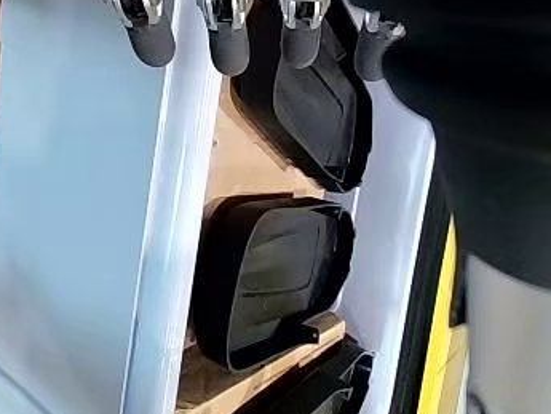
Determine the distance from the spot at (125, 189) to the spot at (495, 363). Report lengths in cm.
27.4
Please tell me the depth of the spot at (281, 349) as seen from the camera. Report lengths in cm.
43.6
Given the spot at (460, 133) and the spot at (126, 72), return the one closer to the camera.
spot at (460, 133)
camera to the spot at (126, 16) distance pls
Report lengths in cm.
15.2
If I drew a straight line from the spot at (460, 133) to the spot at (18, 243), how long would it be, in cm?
42.7
